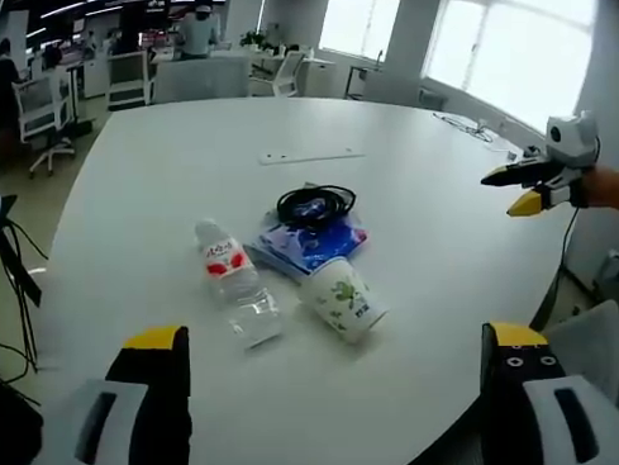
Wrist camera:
How do the surface at [203, 174] and the large white meeting table near [429, 290] compare, which is closer to the camera?
(A) the large white meeting table near [429, 290]
(B) the surface at [203, 174]
(A) the large white meeting table near [429, 290]
How far back from the lens is the surface at [337, 439]?
(A) 0.325 metres
(B) 0.198 metres
(B) 0.198 metres
What's the distance to the surface at [491, 137] from the camera position?
(A) 1.393 metres
(B) 2.415 metres
(A) 1.393 metres
Depth to the surface at [182, 232], please.
(A) 0.376 metres
(B) 0.640 metres
(C) 0.221 metres
(A) 0.376 metres
Give me the range from the camera to the surface at [250, 257].
(A) 0.344 metres
(B) 0.586 metres
(A) 0.344 metres
I want to know how far the large white meeting table near [429, 290] is from the surface at [491, 137].
(A) 1.627 metres
(B) 0.879 metres
(A) 1.627 metres
Now find how far the surface at [337, 439] is from the surface at [304, 414].
(A) 0.025 metres
(B) 0.040 metres
(C) 0.015 metres
(D) 0.065 metres
(B) 0.040 metres
